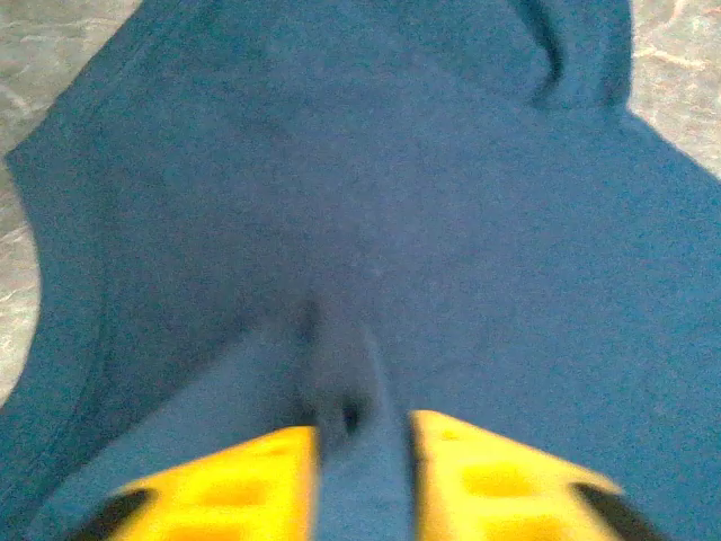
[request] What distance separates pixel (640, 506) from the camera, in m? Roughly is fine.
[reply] 0.28 m.
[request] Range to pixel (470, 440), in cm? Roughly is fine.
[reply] 8 cm.
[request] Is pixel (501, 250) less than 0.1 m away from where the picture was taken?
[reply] No.
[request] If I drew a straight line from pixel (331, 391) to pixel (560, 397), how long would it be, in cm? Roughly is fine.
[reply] 14 cm.
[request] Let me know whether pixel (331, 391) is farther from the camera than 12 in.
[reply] No.
